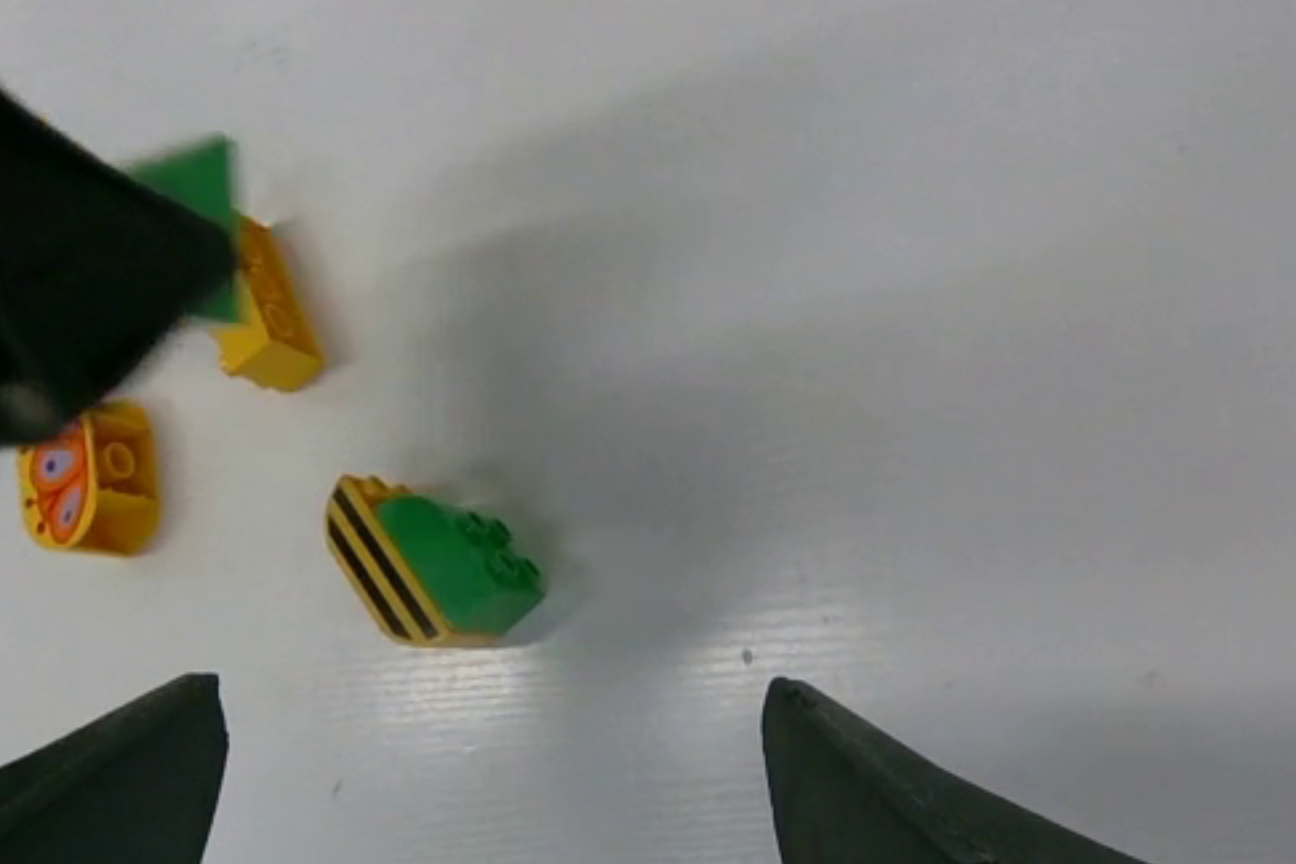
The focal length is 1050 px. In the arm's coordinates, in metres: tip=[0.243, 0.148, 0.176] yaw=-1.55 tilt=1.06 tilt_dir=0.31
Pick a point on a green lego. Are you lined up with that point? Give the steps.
Green lego: at (462, 558)
Spot straight below the gripper: (780, 700)
Error right in the image ≈ -0.083 m
Error up in the image ≈ 0.042 m
Image right, in the arm's axes = (cos(yaw), sin(yaw)) = (cos(-1.55), sin(-1.55)) = (0.021, -1.000)
Image up, in the arm's axes = (-sin(yaw), cos(yaw)) = (1.000, 0.021)
Move = error right × image right + error up × image up = -0.083 × (0.021, -1.000) + 0.042 × (1.000, 0.021) = (0.040, 0.084) m
Target = tip + move = (0.243, 0.148) + (0.040, 0.084) = (0.283, 0.232) m
Distance to move = √(0.040² + 0.084²) = 0.093 m
Lined up (within 0.02 m)? 0.093 ≥ 0.02, so no
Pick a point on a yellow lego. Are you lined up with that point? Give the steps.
Yellow lego: at (89, 484)
Spot straight below the gripper: (780, 700)
Error right in the image ≈ -0.233 m
Error up in the image ≈ 0.076 m
Image right, in the arm's axes = (cos(yaw), sin(yaw)) = (cos(-1.55), sin(-1.55)) = (0.021, -1.000)
Image up, in the arm's axes = (-sin(yaw), cos(yaw)) = (1.000, 0.021)
Move = error right × image right + error up × image up = -0.233 × (0.021, -1.000) + 0.076 × (1.000, 0.021) = (0.071, 0.235) m
Target = tip + move = (0.243, 0.148) + (0.071, 0.235) = (0.314, 0.383) m
Distance to move = √(0.071² + 0.235²) = 0.245 m
Lined up (within 0.02 m)? 0.245 ≥ 0.02, so no
